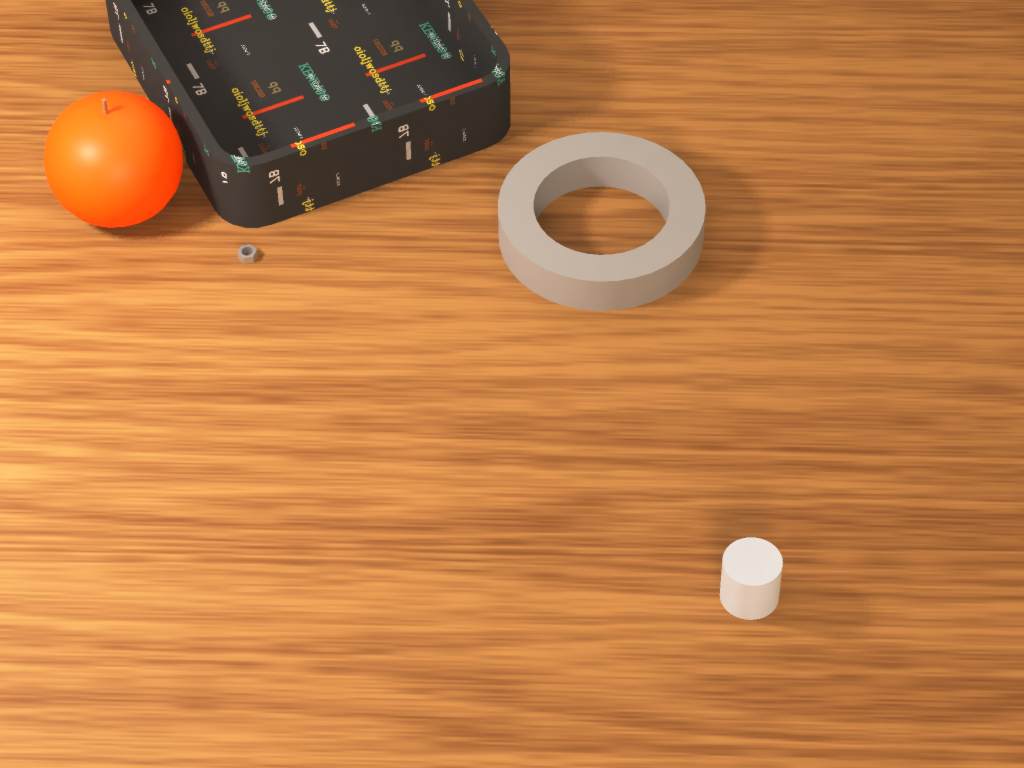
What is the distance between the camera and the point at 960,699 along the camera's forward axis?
4.424 feet

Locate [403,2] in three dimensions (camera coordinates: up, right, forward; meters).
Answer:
(0.232, -0.066, 1.677)

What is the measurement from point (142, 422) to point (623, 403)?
256 millimetres

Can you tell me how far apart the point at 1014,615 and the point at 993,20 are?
1.449ft

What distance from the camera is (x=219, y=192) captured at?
154.7cm

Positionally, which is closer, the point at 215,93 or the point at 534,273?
the point at 534,273

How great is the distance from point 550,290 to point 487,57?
0.165 m

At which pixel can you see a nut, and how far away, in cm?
[247,257], 153.8 cm

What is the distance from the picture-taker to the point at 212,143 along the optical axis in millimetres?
1534

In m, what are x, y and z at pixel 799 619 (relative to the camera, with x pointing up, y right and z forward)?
(-0.118, 0.144, 1.380)

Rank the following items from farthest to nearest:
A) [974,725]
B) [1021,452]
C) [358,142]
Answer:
1. [358,142]
2. [1021,452]
3. [974,725]

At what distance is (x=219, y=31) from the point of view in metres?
1.661

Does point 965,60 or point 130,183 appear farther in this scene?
point 965,60

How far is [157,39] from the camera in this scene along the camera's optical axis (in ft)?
5.437

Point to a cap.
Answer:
(751,578)

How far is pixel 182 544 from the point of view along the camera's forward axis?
1415 mm

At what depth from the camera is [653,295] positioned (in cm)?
151.7

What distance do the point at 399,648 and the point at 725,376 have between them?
9.67 inches

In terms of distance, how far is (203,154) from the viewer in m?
1.544
